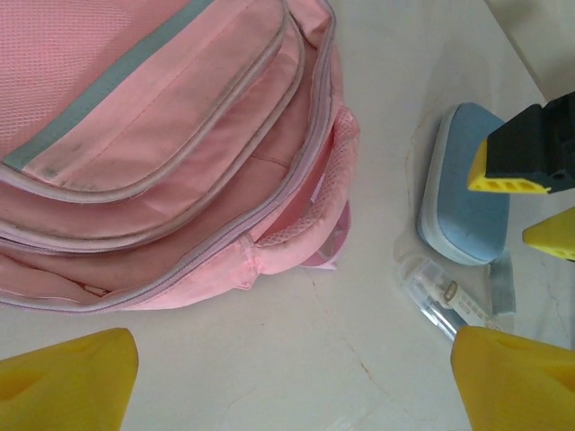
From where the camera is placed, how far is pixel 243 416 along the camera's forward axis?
0.230 m

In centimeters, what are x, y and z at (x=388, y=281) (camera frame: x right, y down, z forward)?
(8.6, 5.7, 30.2)

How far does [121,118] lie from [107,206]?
4.6 cm

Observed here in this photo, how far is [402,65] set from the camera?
404mm

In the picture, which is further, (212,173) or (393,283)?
(393,283)

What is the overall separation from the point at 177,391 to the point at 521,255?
14.01 inches

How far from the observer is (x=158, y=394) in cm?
21.8

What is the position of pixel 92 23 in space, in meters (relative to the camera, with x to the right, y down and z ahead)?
(-0.108, -0.106, 0.193)

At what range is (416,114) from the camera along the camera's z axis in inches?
15.12

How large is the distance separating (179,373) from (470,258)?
0.252 meters

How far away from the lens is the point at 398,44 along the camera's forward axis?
414 millimetres

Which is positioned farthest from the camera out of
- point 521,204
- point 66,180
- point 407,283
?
point 521,204

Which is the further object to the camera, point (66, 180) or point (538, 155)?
point (538, 155)

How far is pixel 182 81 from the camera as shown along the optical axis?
0.204 m

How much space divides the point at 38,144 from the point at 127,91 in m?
0.051

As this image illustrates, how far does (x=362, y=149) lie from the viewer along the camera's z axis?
1.117ft

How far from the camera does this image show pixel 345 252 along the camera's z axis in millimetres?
297

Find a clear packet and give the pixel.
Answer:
(445, 301)
